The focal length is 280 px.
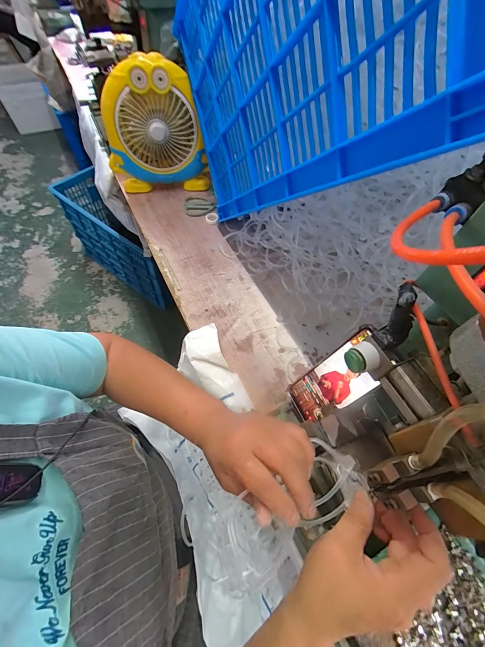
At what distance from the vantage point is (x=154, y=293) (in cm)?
138.0

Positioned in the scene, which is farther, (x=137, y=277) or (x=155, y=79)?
(x=137, y=277)

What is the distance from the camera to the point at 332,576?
8.09 inches

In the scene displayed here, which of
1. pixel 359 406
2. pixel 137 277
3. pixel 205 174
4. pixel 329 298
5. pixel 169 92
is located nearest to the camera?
pixel 359 406

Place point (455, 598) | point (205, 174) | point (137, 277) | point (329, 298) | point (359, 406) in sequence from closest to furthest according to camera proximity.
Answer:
point (359, 406), point (455, 598), point (329, 298), point (205, 174), point (137, 277)

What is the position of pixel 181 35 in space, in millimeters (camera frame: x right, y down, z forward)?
(-127, -604, 588)

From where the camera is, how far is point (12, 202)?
180.6 cm

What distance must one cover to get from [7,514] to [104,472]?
6.9 cm

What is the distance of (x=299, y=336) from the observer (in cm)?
56.3

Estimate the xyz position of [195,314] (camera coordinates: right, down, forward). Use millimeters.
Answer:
(-99, -20, 589)

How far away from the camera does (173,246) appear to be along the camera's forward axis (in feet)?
2.260

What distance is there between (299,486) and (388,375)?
0.366ft

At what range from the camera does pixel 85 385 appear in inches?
12.24

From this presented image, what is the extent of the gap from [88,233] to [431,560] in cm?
158.9

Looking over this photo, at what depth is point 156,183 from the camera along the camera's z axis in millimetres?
781

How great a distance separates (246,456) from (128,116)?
833 millimetres

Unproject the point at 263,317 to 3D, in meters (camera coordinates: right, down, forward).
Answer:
(0.044, -0.012, 0.591)

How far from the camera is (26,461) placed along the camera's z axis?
0.684 ft

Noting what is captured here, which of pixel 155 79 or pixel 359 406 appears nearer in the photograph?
pixel 359 406

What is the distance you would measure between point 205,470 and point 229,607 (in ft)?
0.676

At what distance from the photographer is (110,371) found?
1.092ft

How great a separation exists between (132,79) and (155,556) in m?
0.817

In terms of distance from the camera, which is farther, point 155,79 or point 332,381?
point 155,79
